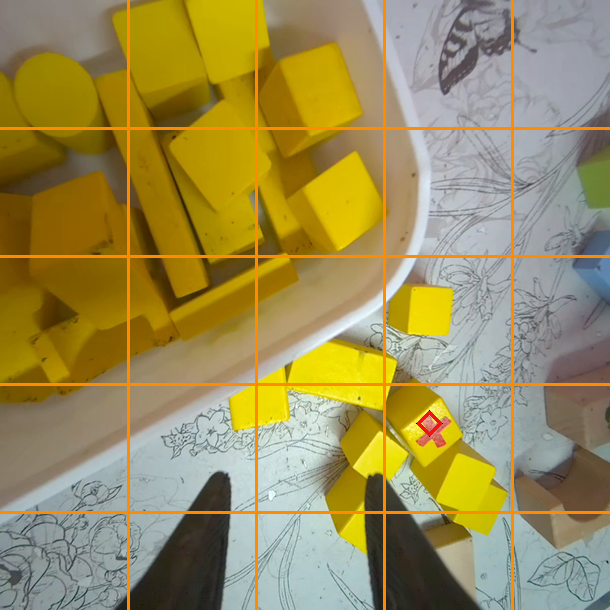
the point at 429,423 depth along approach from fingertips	7.8 centimetres.
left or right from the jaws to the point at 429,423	Right.
